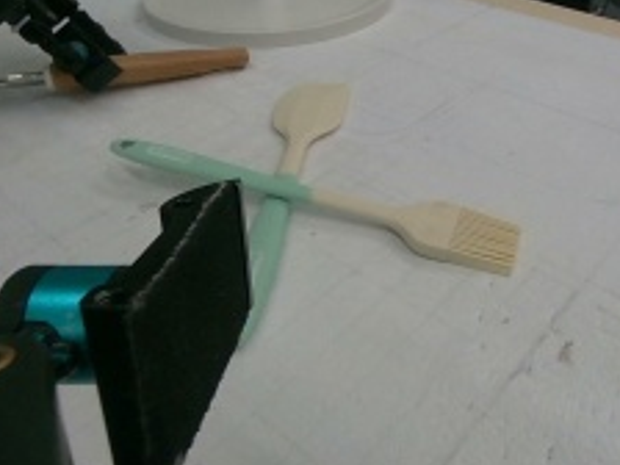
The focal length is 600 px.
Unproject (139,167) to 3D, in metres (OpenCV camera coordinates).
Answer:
(-0.087, -0.034, 0.326)

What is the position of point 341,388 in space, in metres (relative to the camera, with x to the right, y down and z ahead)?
(0.012, 0.053, 0.211)

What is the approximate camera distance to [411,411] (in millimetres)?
201

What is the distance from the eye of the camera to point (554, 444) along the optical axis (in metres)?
0.186

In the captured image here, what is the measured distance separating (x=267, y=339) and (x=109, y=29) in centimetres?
34.4

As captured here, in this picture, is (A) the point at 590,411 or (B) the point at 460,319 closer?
(A) the point at 590,411

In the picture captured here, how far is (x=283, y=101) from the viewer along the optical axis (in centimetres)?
36.7

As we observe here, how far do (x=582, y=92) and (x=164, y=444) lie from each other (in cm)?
35.6

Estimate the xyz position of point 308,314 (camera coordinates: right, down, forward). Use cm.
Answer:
(0.0, 3.1, 23.8)

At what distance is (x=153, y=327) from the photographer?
0.244ft

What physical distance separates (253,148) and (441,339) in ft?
0.525

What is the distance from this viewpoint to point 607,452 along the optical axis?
18.2 centimetres

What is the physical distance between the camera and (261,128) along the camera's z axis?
1.145 feet

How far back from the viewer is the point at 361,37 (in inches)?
17.37

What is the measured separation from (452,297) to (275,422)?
8.3 centimetres

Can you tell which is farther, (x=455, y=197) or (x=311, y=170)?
(x=311, y=170)

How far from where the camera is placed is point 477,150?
12.38 inches

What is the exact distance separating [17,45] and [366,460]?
414 mm

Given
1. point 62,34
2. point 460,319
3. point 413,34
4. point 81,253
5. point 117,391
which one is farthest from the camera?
point 413,34

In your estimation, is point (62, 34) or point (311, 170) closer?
point (311, 170)

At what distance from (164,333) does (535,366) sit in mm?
167

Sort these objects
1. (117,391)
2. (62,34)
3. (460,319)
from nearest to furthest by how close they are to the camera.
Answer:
(117,391)
(460,319)
(62,34)

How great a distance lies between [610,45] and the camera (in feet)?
1.330
